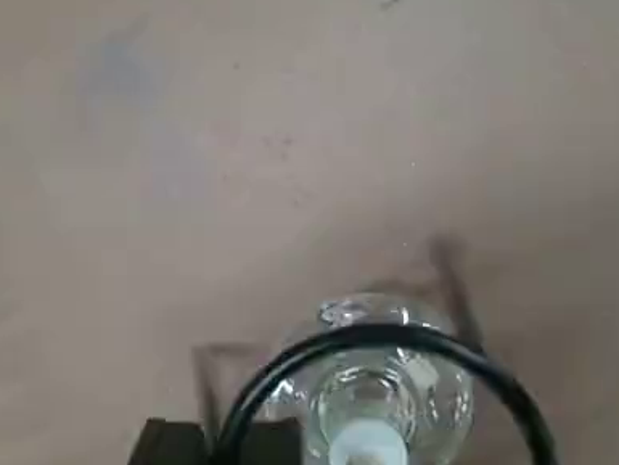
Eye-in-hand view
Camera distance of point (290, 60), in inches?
Roughly 10.6 inches
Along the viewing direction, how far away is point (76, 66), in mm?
Roughly 277 millimeters
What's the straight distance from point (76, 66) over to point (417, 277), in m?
Roughly 0.179 meters
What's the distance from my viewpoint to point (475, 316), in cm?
Roughly 26.9 centimeters
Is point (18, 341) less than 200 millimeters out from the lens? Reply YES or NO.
NO
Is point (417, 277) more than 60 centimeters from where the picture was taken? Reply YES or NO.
NO
